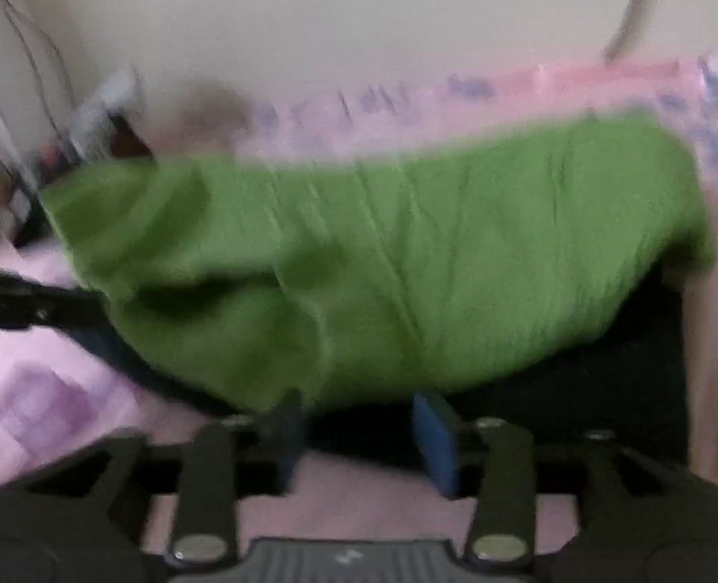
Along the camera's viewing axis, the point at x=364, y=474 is 181 millimeters out.
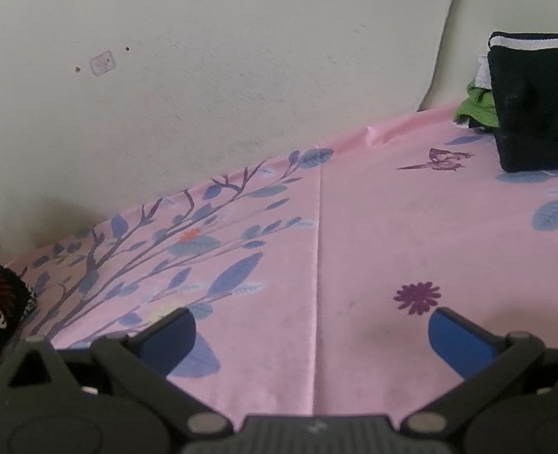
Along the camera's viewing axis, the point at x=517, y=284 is 166 millimeters out.
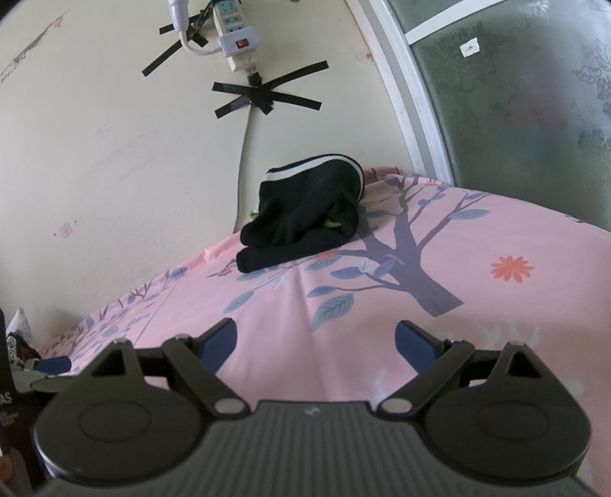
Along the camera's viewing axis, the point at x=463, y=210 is 280 millimeters out.
